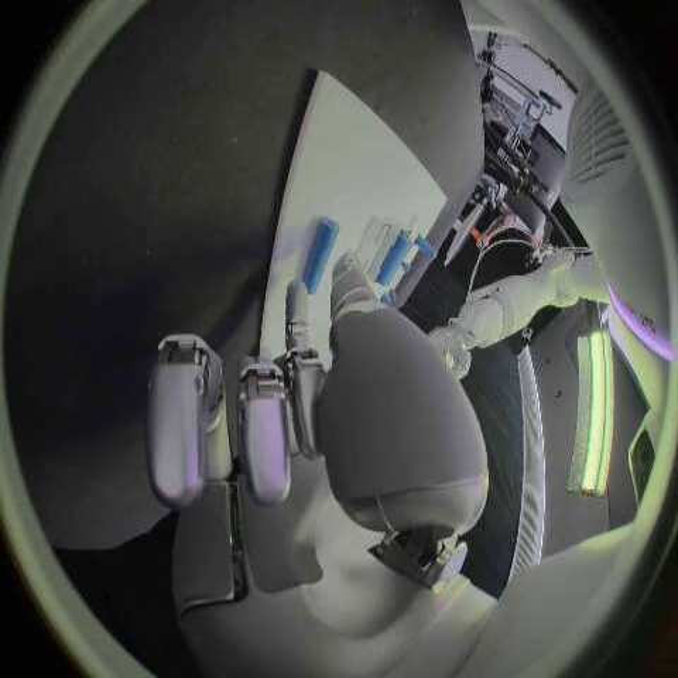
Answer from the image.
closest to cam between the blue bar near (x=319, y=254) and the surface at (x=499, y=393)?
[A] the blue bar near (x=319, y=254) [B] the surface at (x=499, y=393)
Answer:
A
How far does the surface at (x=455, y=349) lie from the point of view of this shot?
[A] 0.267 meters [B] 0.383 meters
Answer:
B
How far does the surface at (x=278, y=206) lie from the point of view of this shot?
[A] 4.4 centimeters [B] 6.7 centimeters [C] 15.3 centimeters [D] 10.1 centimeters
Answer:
D
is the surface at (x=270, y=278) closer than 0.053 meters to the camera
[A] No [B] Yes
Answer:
A
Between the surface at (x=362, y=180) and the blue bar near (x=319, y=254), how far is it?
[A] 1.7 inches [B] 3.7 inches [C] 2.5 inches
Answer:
C
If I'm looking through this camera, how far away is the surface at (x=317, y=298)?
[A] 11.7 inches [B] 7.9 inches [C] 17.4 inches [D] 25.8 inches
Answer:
B
